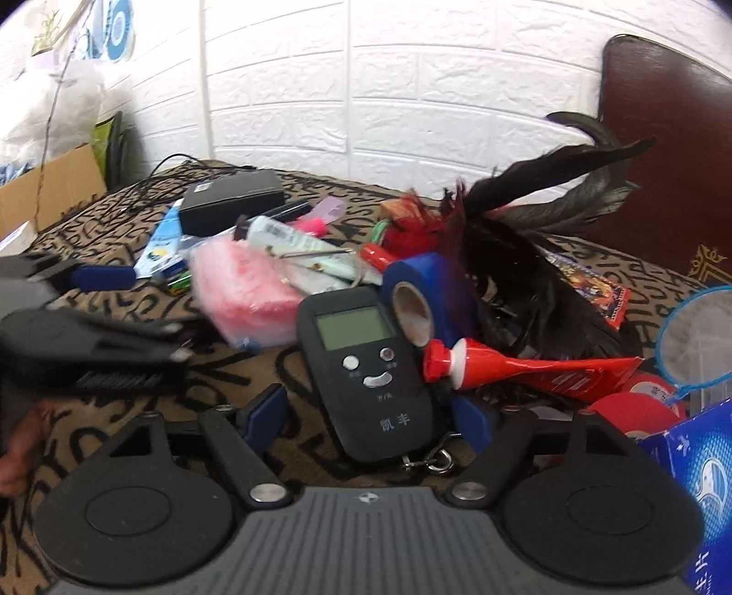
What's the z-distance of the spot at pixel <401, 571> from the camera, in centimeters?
3.8
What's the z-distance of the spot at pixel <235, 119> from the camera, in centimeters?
45.4
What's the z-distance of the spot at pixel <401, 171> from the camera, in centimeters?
38.2
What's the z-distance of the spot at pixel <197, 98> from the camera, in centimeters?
46.2
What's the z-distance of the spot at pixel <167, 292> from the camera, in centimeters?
20.5
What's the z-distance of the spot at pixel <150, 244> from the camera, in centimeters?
25.0
